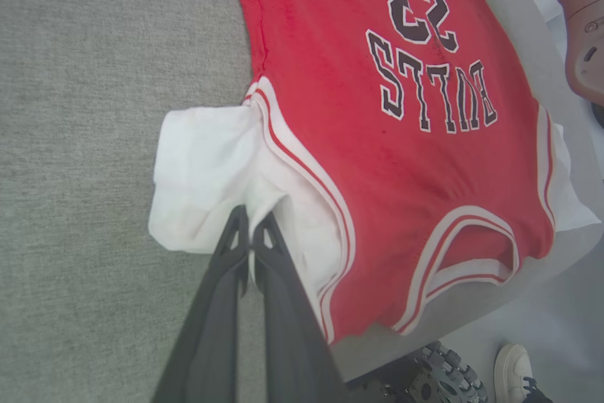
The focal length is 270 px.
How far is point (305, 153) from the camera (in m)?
0.162
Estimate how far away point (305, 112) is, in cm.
16.9
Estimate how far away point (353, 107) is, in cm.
18.4
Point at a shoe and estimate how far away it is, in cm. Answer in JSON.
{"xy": [515, 384], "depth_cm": 58.8}
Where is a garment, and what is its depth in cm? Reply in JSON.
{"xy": [391, 140], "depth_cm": 19.1}
